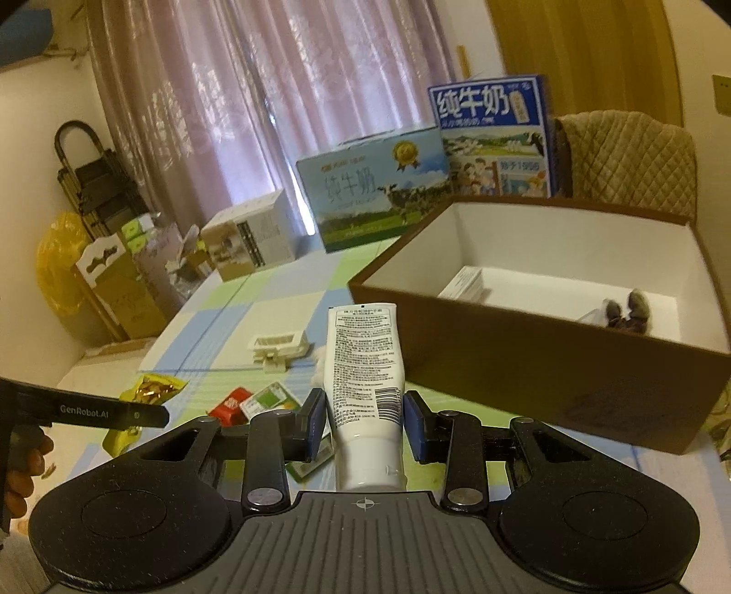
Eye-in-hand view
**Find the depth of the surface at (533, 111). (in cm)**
45.2

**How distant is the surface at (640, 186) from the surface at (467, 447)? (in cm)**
82.4

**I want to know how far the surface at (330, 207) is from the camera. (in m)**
0.631

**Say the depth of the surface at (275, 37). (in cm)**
111.3

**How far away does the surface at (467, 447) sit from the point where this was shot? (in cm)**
7.6

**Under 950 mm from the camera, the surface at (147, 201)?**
No

